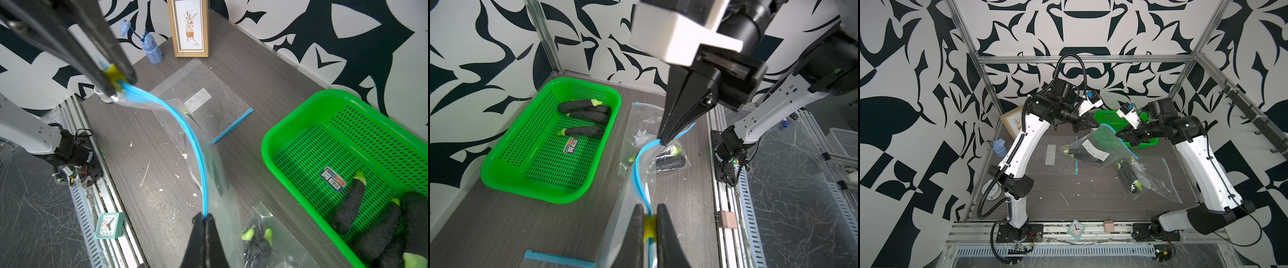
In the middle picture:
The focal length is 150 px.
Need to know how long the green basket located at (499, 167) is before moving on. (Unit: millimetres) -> 375 mm
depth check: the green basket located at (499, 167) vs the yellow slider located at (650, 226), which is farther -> The green basket
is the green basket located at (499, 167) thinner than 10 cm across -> No
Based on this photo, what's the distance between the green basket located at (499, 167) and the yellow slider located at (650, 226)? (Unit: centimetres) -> 47.6 cm
